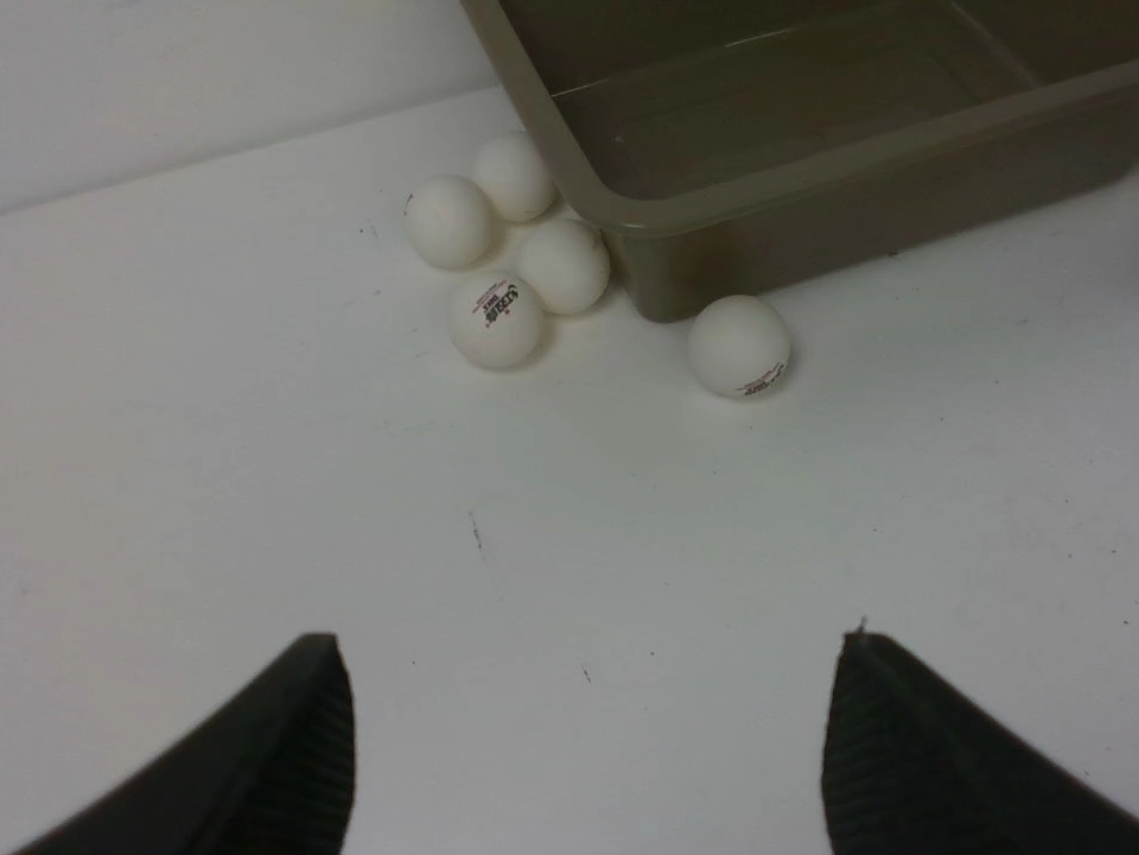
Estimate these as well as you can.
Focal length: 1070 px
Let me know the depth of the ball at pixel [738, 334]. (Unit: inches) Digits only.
16.3
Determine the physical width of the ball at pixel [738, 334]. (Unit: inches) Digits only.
1.6
